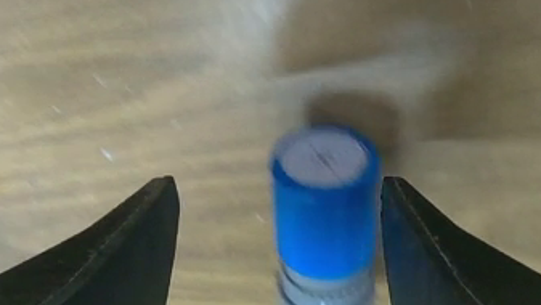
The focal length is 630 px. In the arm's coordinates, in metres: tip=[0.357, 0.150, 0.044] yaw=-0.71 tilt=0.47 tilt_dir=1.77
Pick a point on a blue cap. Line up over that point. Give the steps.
Blue cap: pixel (325, 169)
Spot straight below the gripper: (289, 173)
Gap right in the image ~ 0.008 m
Gap up in the image ~ 0.002 m
Image right, in the arm's axes = (cos(yaw), sin(yaw)) = (cos(-0.71), sin(-0.71)) = (0.758, -0.652)
Image up, in the arm's axes = (-sin(yaw), cos(yaw)) = (0.652, 0.758)
Move = gap right * image right + gap up * image up = 0.008 * (0.758, -0.652) + 0.002 * (0.652, 0.758) = (0.007, -0.004) m
Goal = tip + move = (0.357, 0.150) + (0.007, -0.004) = (0.364, 0.146) m
Distance to move = sqrt(0.007**2 + (-0.004)**2) = 0.008 m
Lined up to begin with (within 0.02 m)? 0.008 < 0.02, so yes
